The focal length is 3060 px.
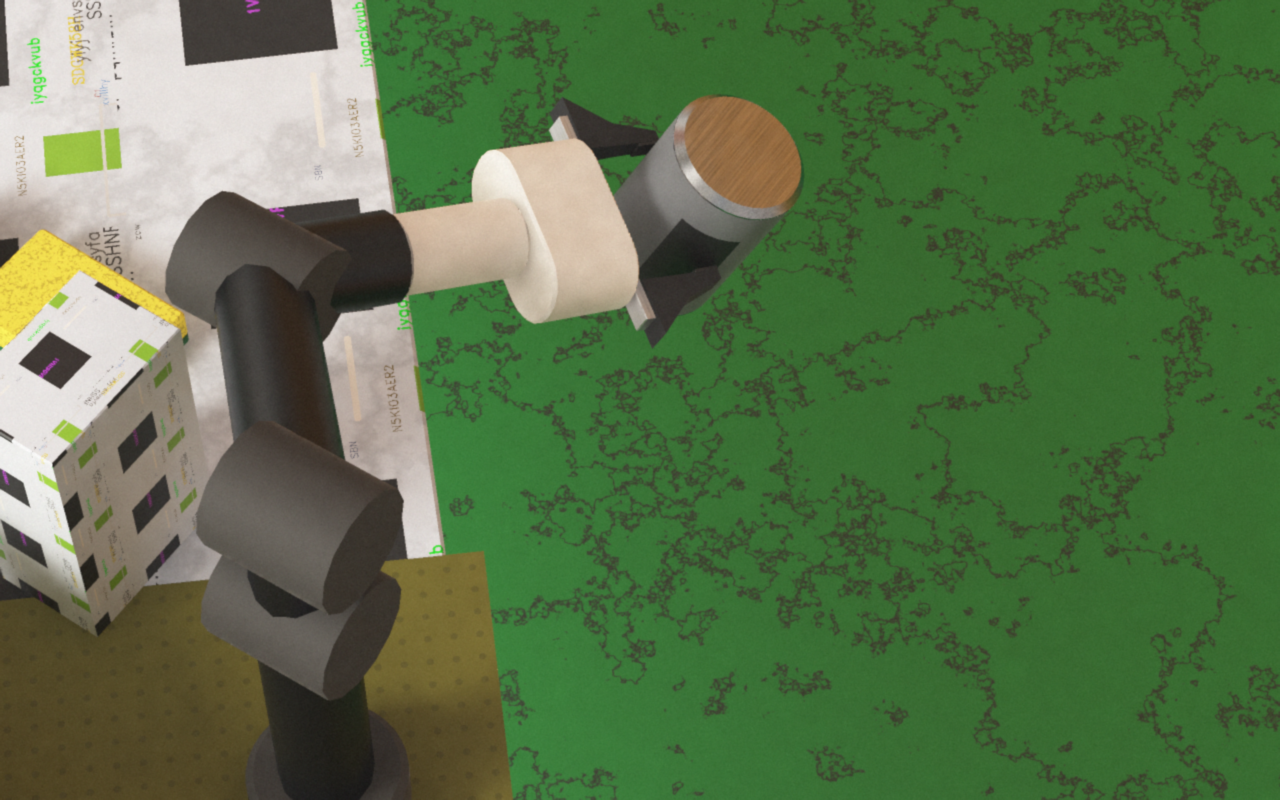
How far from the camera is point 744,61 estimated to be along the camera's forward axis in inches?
108.59

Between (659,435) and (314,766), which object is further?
(659,435)

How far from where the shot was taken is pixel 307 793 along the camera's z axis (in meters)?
1.466

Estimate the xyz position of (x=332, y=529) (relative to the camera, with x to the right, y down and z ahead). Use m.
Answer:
(-0.129, 0.054, 1.278)

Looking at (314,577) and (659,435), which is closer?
(314,577)

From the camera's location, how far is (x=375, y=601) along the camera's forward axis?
1346 mm

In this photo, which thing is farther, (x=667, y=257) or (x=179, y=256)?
(x=667, y=257)

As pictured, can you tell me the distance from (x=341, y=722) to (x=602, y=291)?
0.847 feet

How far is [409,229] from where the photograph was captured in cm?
147.7

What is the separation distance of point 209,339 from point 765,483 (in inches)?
35.24

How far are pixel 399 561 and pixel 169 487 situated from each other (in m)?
0.128

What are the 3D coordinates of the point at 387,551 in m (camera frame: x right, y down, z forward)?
(-0.110, 0.066, 1.330)

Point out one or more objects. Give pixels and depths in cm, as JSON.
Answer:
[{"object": "box", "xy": [95, 452], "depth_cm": 147.0}]

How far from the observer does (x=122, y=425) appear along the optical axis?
148.1cm

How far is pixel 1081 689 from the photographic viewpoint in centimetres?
239.7

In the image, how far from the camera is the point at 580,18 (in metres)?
2.785

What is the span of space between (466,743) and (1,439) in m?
0.280

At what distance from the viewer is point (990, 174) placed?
8.819ft
